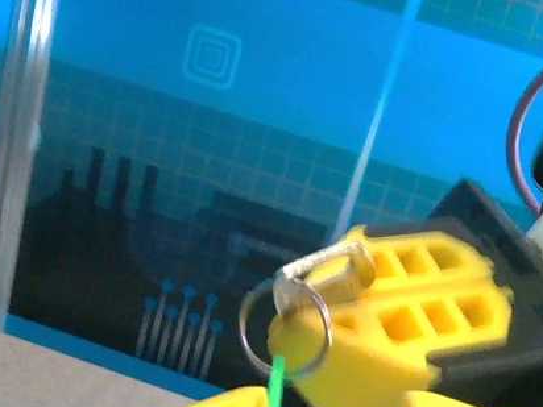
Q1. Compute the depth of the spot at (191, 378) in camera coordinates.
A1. Roughly 81.0 centimeters.

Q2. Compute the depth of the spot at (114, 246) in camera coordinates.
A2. Roughly 81.1 centimeters.

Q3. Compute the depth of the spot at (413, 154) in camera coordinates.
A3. Roughly 69.0 centimeters.

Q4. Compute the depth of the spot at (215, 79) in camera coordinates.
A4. Roughly 73.6 centimeters.

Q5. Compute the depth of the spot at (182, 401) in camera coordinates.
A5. Roughly 73.4 centimeters.

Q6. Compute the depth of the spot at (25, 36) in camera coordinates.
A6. Roughly 75.7 centimeters.

